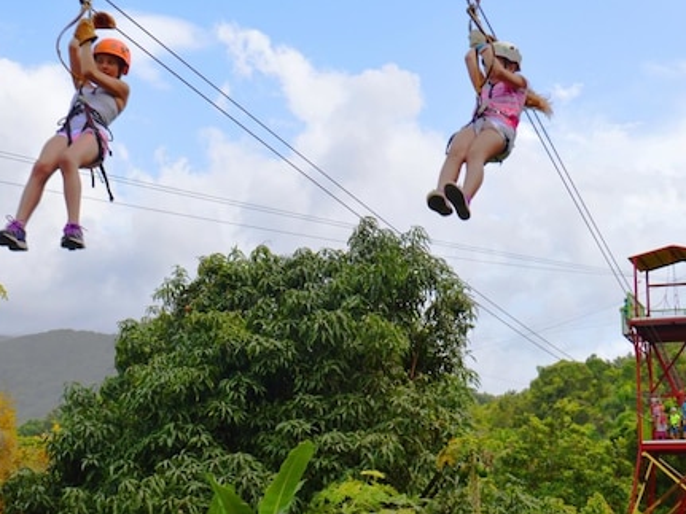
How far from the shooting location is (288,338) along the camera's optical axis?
1355 cm

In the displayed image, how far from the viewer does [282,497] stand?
9638 millimetres

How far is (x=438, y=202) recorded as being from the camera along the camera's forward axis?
6582mm

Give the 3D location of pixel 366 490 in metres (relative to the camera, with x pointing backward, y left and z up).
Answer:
(-9.58, -0.20, -1.99)

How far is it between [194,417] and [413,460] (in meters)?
2.63

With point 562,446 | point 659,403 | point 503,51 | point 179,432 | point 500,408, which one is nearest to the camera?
point 503,51

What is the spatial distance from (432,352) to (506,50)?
8.43 meters

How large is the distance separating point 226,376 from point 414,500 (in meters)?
3.64

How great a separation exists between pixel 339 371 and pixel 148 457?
249 centimetres

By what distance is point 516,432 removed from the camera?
2458 cm

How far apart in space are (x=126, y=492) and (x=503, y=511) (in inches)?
167

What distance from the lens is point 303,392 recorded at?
13.3 m

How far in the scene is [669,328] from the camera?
1929 centimetres

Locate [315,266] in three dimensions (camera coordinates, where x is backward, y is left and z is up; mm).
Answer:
(-14674, 362, -124)

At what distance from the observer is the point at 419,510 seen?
1110 centimetres

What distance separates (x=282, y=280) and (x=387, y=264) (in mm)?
1450

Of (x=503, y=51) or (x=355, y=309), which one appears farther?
(x=355, y=309)

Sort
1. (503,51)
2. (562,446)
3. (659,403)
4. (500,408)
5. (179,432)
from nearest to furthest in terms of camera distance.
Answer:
(503,51), (179,432), (659,403), (562,446), (500,408)

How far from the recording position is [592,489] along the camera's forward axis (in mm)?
23386

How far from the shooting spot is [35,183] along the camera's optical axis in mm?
6071

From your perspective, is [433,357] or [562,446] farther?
[562,446]

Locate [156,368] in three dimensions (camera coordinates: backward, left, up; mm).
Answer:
(-13582, 2287, -1370)

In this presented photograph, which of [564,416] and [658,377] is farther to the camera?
[564,416]
